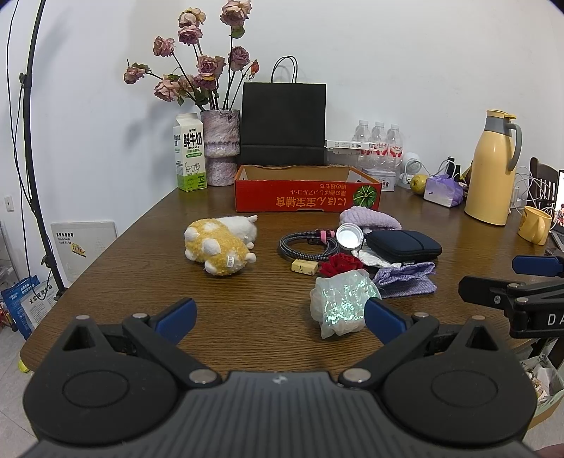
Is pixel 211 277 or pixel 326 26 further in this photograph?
pixel 326 26

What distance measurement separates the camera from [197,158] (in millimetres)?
733

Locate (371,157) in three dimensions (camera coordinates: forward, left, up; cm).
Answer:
(84.8, -31.3, 26.7)

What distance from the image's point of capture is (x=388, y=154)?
844 mm

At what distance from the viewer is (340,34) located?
28.11 inches

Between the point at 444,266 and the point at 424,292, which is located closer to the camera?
the point at 424,292

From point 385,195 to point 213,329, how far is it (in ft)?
2.177

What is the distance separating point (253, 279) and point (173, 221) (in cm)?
28.0

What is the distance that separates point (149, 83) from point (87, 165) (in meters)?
0.426

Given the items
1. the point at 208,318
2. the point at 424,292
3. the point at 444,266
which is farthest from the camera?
the point at 444,266

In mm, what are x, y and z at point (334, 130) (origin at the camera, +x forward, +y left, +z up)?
(858, -188, 366)

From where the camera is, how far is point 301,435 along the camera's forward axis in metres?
0.040

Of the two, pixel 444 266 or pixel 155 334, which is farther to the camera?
pixel 444 266

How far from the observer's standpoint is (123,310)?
10.10 inches

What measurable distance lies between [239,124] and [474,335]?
0.819 m

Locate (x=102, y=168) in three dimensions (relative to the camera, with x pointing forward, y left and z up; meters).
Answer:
(0.857, 0.717, 0.265)

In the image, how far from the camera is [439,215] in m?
0.604

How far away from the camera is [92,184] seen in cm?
87.8

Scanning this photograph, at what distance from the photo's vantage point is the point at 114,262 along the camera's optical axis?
353 mm

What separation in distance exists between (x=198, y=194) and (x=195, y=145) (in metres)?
0.149

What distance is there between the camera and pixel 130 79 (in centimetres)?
58.1

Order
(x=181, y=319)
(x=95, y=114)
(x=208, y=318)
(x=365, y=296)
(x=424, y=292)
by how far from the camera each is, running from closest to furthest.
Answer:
(x=181, y=319) < (x=365, y=296) < (x=208, y=318) < (x=424, y=292) < (x=95, y=114)

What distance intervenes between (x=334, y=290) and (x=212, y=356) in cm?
12.4
